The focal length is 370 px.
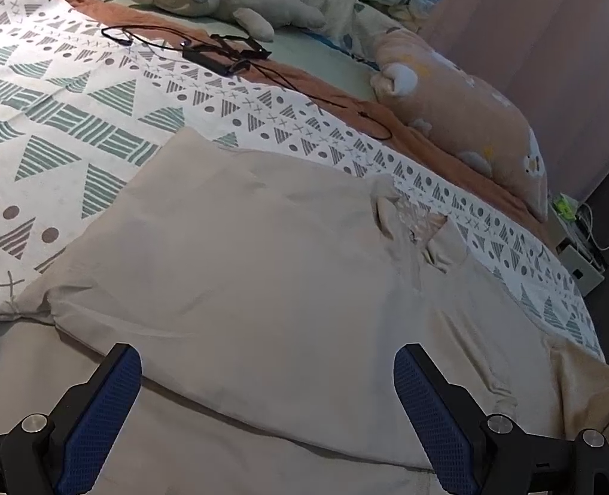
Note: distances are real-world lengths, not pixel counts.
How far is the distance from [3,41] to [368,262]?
2.124 feet

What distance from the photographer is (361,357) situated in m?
0.304

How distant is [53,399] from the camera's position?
0.540 feet

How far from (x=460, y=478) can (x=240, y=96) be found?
1.871 ft

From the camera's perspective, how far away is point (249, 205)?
37.4cm

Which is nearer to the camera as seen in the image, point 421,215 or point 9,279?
point 9,279

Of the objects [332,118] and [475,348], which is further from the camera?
[332,118]

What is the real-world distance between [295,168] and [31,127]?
0.321 meters

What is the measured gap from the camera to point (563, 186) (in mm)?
1504

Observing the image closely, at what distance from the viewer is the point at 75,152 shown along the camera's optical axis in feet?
1.032

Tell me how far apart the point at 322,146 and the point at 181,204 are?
289 millimetres

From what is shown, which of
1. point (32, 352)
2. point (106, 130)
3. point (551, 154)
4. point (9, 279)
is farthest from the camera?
point (551, 154)

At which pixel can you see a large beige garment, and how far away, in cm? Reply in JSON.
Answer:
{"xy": [262, 261], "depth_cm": 32.8}

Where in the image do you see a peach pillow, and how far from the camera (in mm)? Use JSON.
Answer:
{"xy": [459, 112], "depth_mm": 859}

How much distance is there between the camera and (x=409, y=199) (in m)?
0.598

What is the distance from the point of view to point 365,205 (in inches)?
18.63

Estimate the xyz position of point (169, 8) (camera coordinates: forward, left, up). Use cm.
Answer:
(76.3, 33.3, 62.2)

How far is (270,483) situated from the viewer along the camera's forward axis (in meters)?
0.196

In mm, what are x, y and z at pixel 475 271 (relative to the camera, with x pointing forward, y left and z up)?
(521, -261, -36)
